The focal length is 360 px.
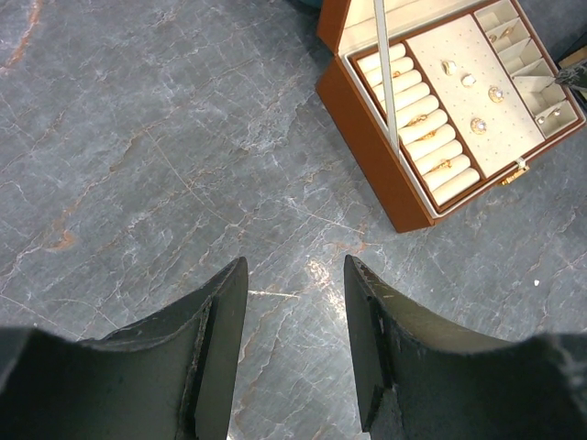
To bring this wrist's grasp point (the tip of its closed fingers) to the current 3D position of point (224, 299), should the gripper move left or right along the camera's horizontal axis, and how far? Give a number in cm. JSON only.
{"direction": "left", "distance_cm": 2.0}

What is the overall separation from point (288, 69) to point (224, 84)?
6.8 cm

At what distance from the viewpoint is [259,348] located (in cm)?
31.3

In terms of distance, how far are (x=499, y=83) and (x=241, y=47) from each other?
25.6 centimetres

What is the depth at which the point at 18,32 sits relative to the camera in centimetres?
30.3

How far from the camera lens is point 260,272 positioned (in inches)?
12.74

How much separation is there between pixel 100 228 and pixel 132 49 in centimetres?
16.6

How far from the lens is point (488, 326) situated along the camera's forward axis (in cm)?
37.5

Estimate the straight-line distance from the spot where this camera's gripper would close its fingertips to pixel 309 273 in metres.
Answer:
0.189

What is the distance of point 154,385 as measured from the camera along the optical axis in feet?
0.185

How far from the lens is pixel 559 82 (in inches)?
13.65

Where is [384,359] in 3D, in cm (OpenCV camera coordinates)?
(2.0, 3.2, 8.2)

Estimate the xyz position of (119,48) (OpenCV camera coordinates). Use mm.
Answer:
(-162, -157, 322)

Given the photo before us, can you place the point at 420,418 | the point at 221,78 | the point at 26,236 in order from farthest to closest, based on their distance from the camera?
the point at 221,78 → the point at 26,236 → the point at 420,418

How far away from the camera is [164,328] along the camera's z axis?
0.079 meters

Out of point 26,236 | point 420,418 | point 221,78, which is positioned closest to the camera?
point 420,418

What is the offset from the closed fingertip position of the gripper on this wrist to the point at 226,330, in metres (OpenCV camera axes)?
(-0.020, 0.014, -0.042)

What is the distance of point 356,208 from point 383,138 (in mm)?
75

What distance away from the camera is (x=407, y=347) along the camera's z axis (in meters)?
0.066

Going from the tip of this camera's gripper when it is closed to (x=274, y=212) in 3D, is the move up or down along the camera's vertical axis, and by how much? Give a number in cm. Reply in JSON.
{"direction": "up", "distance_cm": 2.7}

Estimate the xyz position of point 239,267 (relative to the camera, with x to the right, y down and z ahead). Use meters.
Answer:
(-0.022, 0.017, 0.133)

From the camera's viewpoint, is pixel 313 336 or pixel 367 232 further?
pixel 367 232

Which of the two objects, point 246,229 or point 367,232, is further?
point 367,232

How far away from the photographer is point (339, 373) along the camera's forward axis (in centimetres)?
32.8

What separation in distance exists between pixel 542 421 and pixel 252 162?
1.048 ft

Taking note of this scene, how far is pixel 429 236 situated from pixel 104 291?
30.8cm

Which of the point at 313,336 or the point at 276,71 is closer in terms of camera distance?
the point at 313,336
